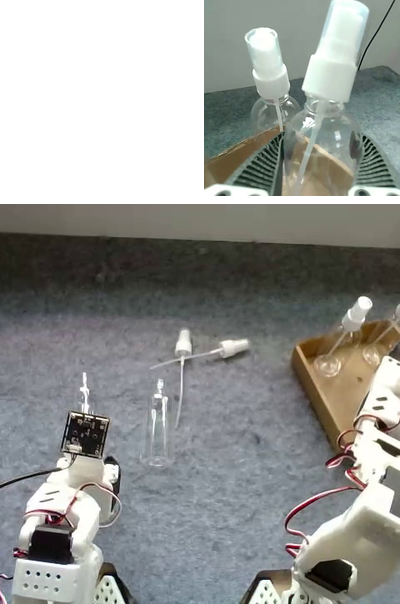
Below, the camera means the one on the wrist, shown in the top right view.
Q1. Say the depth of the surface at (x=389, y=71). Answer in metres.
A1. 0.428 metres.

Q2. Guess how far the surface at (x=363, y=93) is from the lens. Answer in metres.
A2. The depth is 0.347 metres.

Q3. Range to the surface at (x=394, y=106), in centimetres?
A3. Depth: 31.1 centimetres.

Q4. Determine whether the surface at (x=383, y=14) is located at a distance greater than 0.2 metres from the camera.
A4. Yes

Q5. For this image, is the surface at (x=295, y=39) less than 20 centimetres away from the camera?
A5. No

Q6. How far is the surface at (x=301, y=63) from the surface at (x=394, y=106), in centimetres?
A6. I'd say 19.6 centimetres.

